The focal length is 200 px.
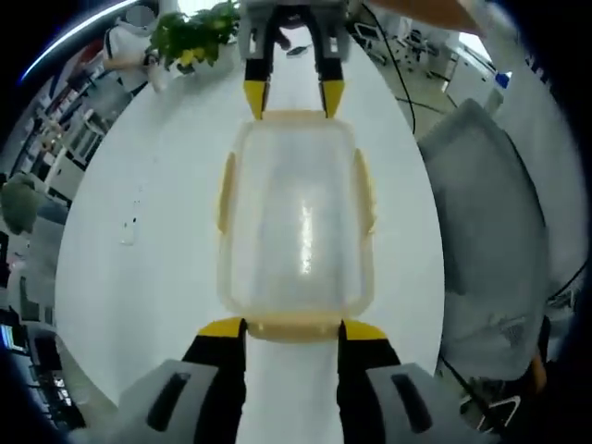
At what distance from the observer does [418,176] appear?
0.967 ft

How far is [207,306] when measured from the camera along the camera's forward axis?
0.829ft

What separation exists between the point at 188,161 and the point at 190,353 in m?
0.392

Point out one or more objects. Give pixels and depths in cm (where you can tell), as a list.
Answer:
- white desk (139, 277): 27.6 cm
- clear plastic food container (296, 217)

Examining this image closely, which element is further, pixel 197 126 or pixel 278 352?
pixel 197 126

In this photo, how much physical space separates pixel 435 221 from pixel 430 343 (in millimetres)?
199

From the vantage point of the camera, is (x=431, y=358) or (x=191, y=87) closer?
(x=431, y=358)

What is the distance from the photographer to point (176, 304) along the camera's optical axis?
25.6cm

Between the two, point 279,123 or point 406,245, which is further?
point 406,245

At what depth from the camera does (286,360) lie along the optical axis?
0.724 ft

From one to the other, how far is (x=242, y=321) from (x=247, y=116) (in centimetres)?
42.4

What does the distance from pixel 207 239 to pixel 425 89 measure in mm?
3046

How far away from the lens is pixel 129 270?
28.3 cm

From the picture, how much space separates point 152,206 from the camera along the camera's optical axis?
32.4 cm

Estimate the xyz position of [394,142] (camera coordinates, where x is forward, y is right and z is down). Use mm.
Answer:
(324, 203, -172)

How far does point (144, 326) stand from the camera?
0.245 m

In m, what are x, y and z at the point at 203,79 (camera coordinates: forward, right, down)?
(0.510, -0.336, -0.562)

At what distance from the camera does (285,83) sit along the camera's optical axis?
42.3 centimetres
